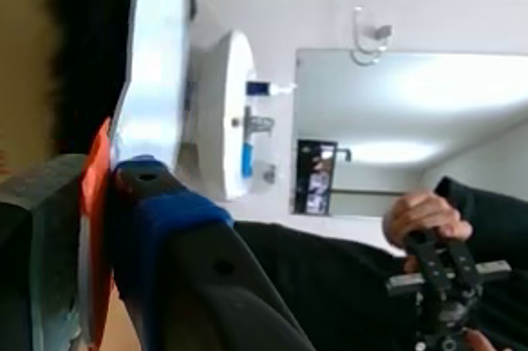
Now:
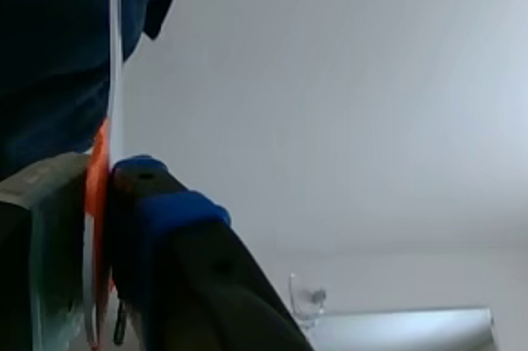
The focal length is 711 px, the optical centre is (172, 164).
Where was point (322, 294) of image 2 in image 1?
[387, 30]
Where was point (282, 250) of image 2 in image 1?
out of view
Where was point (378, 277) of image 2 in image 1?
[450, 21]
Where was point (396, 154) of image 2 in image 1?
out of view
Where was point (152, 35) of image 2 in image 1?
out of view
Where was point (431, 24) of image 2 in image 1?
out of view
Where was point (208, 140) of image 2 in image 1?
out of view
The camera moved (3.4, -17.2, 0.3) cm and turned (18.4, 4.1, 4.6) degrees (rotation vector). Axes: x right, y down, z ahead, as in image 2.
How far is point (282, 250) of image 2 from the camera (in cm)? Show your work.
Match in image 1: out of view, so can't triangulate
Depth by eye ≈ 264.8 cm
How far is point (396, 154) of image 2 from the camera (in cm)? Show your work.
Match in image 1: out of view, so can't triangulate
Depth by eye ≈ 197.8 cm
